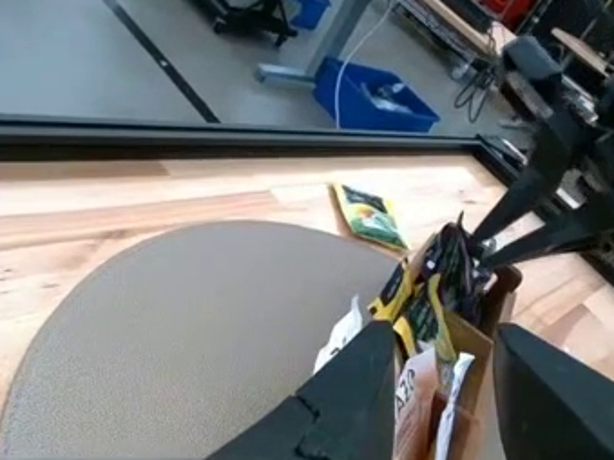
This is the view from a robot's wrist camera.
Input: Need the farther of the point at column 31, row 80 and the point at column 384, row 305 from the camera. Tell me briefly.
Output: The farther one is the point at column 31, row 80.
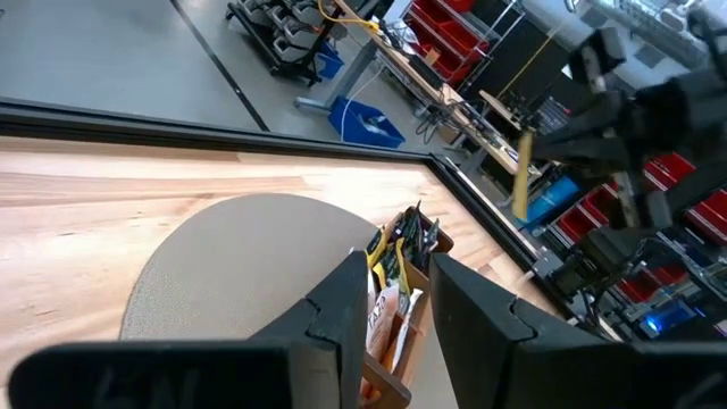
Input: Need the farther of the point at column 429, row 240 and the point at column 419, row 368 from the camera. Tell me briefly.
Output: The farther one is the point at column 429, row 240.
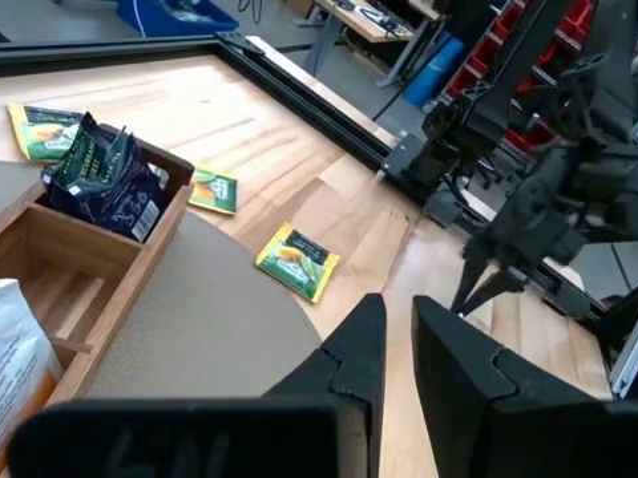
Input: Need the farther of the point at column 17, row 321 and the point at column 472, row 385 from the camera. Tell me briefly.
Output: The farther one is the point at column 17, row 321.
